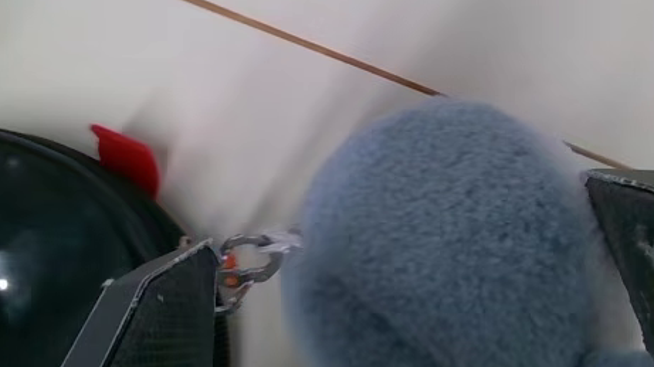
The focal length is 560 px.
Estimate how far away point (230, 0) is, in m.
0.202
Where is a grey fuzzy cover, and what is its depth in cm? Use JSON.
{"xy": [439, 284], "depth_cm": 9.5}
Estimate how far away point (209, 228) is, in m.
0.168
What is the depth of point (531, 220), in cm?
9.5
